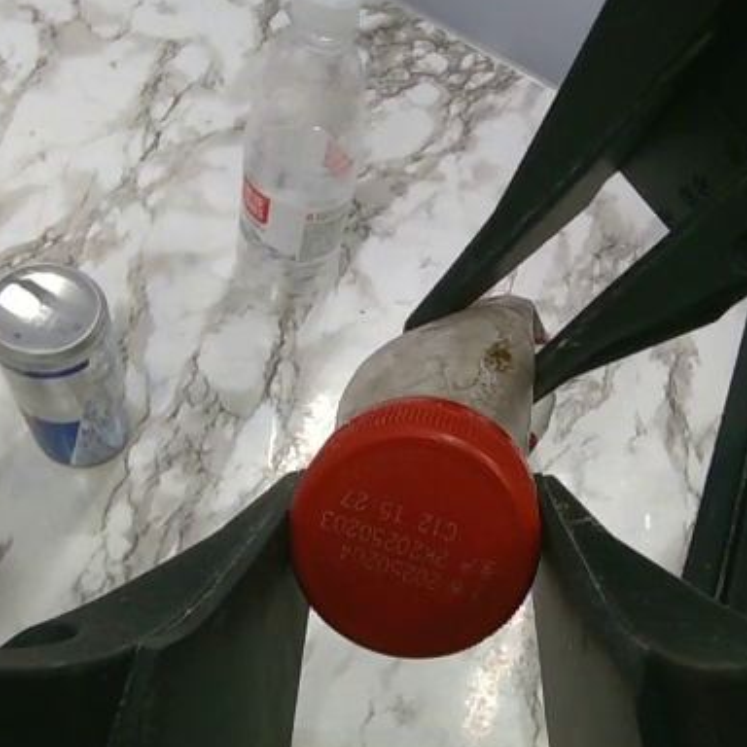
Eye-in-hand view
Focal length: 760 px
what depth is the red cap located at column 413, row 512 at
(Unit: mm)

~119mm.

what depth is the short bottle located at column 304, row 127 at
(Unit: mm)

~389mm.

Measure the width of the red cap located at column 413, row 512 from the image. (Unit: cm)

~3.9cm.

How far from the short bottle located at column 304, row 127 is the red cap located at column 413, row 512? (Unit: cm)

~31.9cm.

